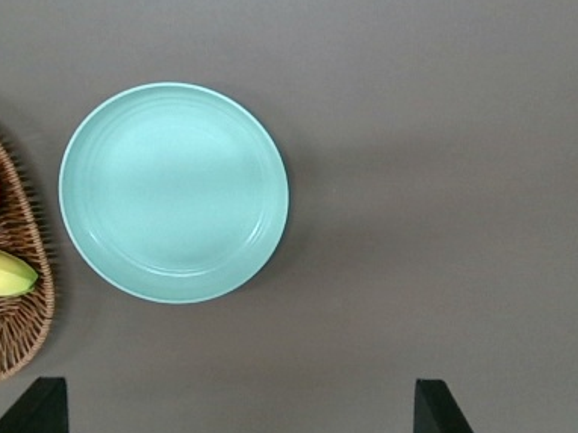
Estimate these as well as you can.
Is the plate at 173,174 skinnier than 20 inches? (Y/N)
Y
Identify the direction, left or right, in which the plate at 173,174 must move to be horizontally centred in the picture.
right
